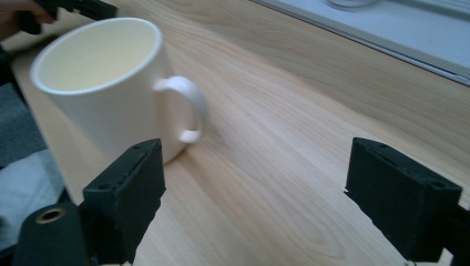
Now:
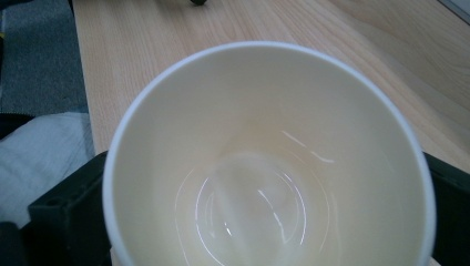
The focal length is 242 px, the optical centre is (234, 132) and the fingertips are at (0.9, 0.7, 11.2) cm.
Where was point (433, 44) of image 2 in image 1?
[254, 23]
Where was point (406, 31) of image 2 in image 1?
[238, 21]
